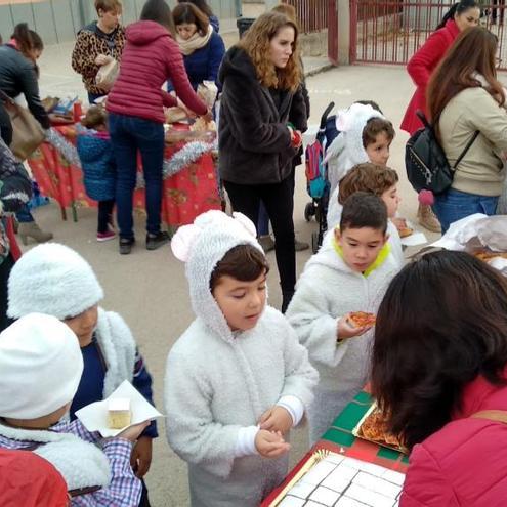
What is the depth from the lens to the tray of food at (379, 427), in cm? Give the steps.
Opposite edges: (372, 403), (404, 453)
Real span across the line of sight ~ 19.9 cm
Span in pixels = sqrt((404 - 372)**2 + (453 - 403)**2) = 59 px
Focal length ~ 630 px
Depth = focal length * real span / span in pixels = 630 * 19.9 / 59 = 212.5 cm
